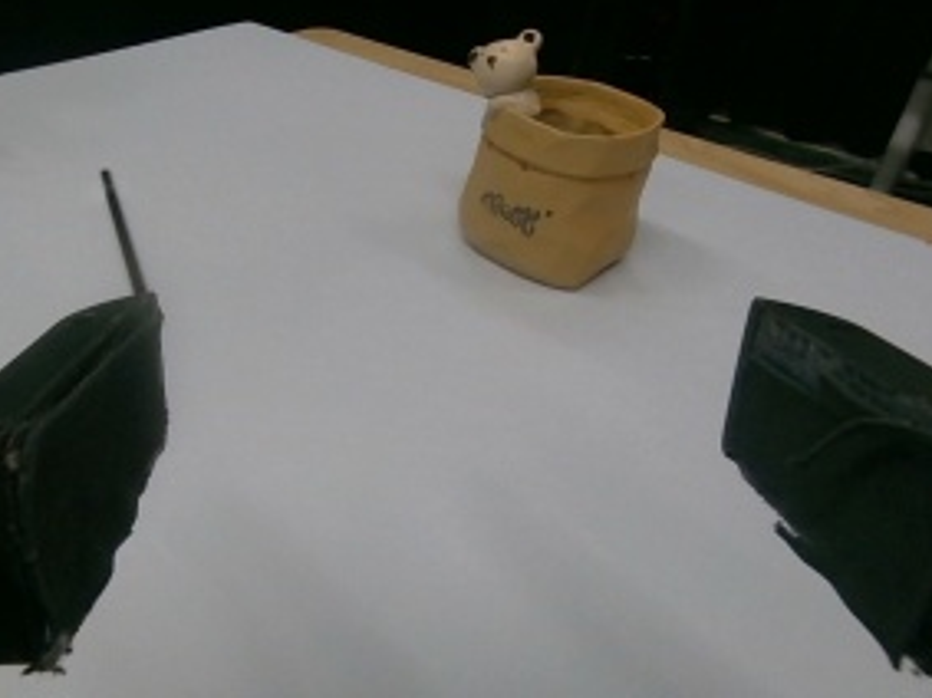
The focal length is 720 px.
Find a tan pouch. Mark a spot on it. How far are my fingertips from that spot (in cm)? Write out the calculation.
Where the fingertips would meet: at (430, 343), depth ≈ 11.2 cm
Tan pouch: at (558, 179), depth ≈ 30.7 cm
Ahead = object depth - fingertip depth = 30.7 - 11.2 = 19.5 cm
Right of the fingertips ≈ 7.0 cm
Down from the fingertips ≈ -5.9 cm
Distance = sqrt(ahead^2 + right^2 + down^2) = sqrt(19.5^2 + 7.0^2 + (-5.9)^2) = 21.5 cm
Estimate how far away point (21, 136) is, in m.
0.474
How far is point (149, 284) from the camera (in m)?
0.335
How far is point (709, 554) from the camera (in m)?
0.219
